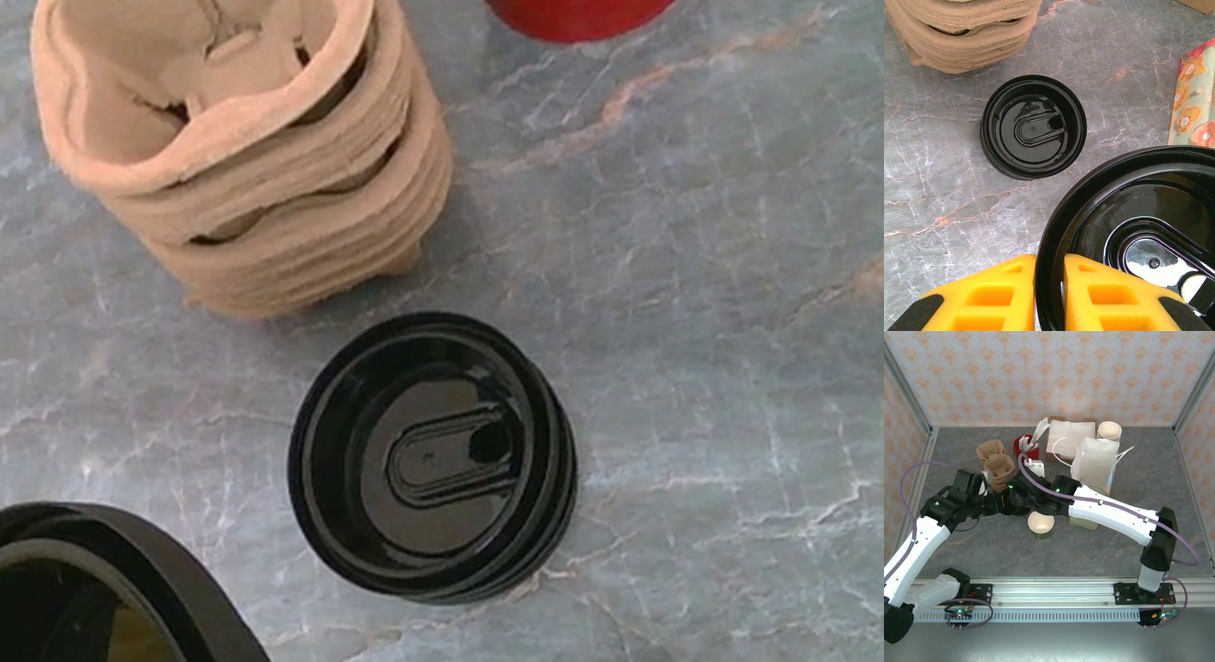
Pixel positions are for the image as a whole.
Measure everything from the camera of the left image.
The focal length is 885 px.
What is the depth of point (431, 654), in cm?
31.6
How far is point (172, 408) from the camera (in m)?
0.372
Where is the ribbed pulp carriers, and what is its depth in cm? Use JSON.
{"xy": [233, 104], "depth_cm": 23.6}
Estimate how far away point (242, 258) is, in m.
0.276
